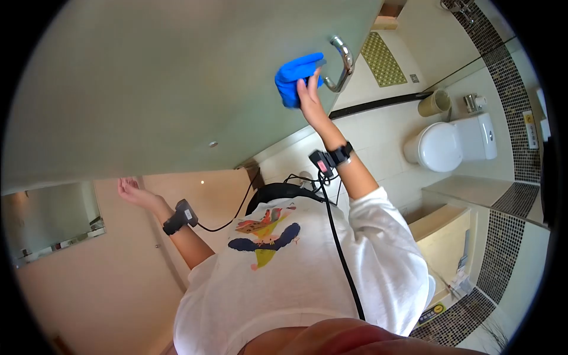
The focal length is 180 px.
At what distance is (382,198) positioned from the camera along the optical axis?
352 mm

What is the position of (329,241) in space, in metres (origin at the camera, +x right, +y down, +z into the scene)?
(0.076, 0.087, 0.258)

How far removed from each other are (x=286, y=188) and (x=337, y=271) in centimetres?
36.1

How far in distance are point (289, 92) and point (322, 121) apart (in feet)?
0.31

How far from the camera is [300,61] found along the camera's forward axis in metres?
0.30

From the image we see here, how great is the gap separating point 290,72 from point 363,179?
0.894ft

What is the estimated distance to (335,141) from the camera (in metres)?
0.36

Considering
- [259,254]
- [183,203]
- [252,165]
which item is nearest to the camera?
[259,254]

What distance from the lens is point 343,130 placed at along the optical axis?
1.16 metres

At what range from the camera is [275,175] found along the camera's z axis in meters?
1.32

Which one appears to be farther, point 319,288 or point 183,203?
point 183,203

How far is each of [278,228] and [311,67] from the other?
0.32 metres

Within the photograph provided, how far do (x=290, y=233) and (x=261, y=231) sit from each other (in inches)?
2.37

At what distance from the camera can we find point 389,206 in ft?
1.08

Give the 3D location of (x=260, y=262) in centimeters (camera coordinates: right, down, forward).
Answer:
(-2.6, 11.1, 24.0)

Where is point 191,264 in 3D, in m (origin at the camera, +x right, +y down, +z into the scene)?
(-0.209, 0.193, 0.369)

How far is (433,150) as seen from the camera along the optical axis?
34.06 inches

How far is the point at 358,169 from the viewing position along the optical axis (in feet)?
1.21

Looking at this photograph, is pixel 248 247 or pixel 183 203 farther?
pixel 183 203

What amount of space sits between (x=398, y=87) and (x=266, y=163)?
1.34 meters

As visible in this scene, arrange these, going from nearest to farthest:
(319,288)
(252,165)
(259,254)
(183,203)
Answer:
(319,288) → (259,254) → (183,203) → (252,165)

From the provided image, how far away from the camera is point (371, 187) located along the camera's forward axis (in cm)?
37.3
